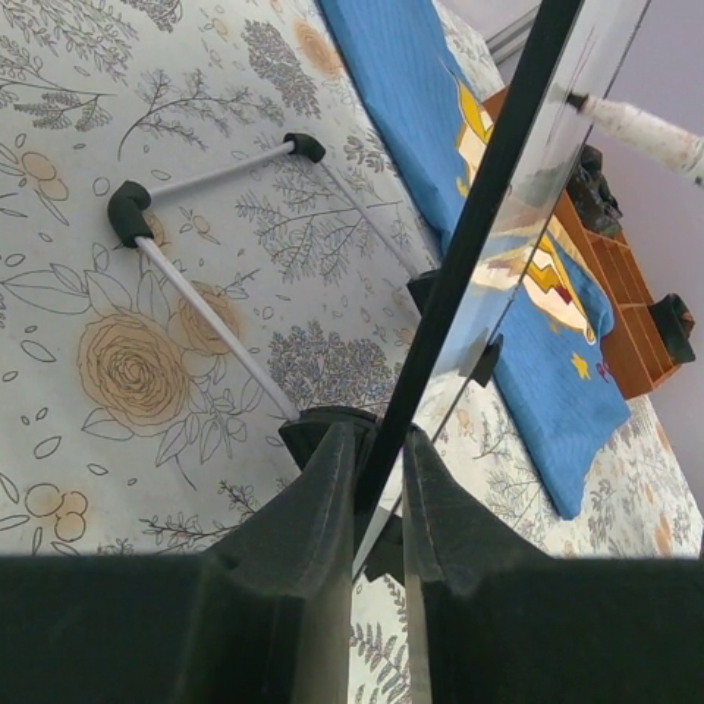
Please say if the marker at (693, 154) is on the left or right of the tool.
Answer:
right
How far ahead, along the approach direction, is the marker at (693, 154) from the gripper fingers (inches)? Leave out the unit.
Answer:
1.8
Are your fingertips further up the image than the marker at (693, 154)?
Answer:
no
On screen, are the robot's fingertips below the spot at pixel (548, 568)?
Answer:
no
